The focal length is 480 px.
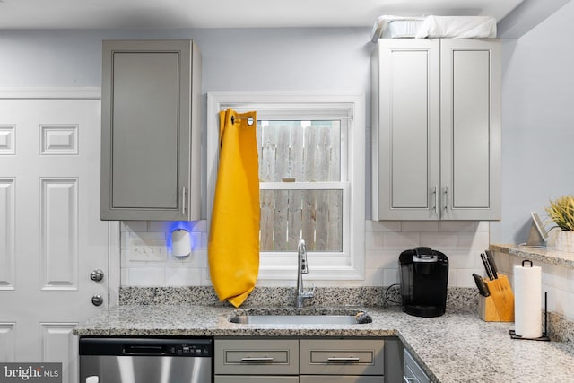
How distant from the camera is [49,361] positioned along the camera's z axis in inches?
111

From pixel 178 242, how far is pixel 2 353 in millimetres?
1242

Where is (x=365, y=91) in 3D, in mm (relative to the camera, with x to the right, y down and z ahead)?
(465, -595, 2844)

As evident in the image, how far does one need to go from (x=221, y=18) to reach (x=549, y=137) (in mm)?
1996

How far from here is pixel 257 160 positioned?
9.35 feet

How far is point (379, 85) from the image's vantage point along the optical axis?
102 inches

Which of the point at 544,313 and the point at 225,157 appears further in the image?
the point at 225,157

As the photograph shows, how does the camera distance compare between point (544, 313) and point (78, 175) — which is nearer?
point (544, 313)

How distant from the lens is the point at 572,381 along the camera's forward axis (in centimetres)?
159

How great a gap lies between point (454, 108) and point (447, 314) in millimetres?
1114

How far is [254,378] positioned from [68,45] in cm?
219

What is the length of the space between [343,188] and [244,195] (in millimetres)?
617

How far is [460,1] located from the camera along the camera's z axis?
2.49 m

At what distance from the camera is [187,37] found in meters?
2.87

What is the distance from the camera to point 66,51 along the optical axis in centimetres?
288

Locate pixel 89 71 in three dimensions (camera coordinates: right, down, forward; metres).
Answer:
(-1.18, -0.72, 2.87)

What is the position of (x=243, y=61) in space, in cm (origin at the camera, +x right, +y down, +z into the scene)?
(-26, -78, 287)

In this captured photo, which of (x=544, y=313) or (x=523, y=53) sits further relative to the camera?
(x=523, y=53)

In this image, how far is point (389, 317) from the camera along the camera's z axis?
2516mm

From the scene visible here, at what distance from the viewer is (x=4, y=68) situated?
9.41 feet

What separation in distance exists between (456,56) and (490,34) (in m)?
0.21
